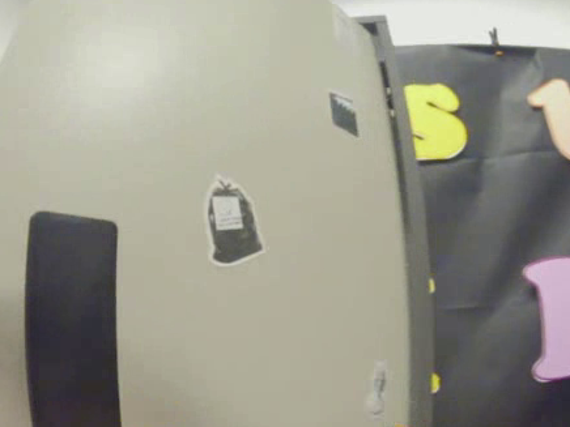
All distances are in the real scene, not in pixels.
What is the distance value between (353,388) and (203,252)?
0.497ft

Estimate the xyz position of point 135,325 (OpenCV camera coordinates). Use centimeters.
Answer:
(-6.1, 5.1, 15.6)

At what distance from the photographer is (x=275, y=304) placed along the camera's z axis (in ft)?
0.71

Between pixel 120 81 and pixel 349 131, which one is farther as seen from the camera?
pixel 349 131

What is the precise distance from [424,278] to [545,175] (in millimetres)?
611

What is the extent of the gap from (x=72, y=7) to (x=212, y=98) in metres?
0.10

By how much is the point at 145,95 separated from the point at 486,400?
0.76 meters

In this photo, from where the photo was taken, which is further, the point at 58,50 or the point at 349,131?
the point at 349,131

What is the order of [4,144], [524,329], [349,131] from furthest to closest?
[524,329]
[349,131]
[4,144]

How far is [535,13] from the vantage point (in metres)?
0.91

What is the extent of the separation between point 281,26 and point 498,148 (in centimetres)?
67.4

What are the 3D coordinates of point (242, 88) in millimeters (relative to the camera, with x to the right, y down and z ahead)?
(-25, -87, 242)

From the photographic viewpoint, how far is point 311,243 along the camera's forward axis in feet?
0.83

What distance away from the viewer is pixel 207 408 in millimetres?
169

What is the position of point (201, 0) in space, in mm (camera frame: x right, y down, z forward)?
(-52, -161, 237)

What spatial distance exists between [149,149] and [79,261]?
0.07 metres

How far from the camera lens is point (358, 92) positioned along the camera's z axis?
13.98 inches

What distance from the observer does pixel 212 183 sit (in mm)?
207

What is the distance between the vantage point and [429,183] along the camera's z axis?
81.0 cm

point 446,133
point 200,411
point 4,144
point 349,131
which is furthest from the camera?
point 446,133

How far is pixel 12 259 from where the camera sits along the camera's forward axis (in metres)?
0.12

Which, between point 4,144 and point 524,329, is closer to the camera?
point 4,144

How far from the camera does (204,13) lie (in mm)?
235
